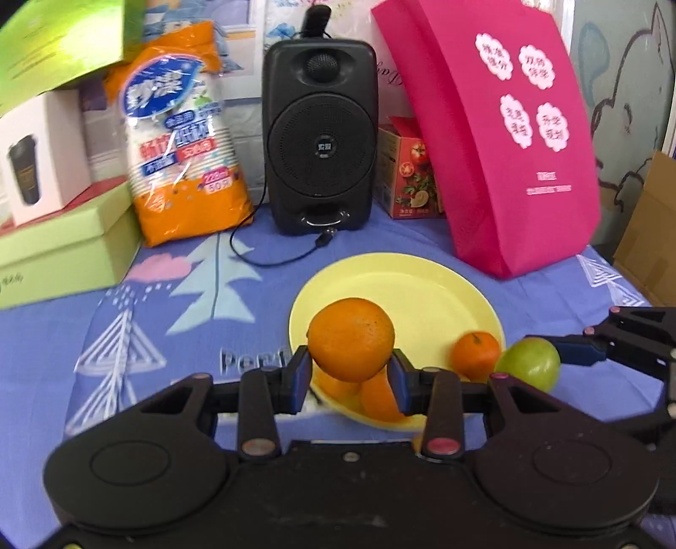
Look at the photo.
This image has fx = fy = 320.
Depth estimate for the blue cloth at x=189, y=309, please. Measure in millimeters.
Roughly 271 millimeters.
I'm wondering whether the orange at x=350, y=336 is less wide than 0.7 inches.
No.
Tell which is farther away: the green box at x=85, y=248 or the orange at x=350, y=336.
The green box is the more distant one.
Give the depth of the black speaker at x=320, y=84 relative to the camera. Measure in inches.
It's 11.0 inches away.
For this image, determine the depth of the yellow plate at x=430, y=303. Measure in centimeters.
That's 30.2 centimeters.
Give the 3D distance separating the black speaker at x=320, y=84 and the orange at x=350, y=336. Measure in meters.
0.269 meters or so.
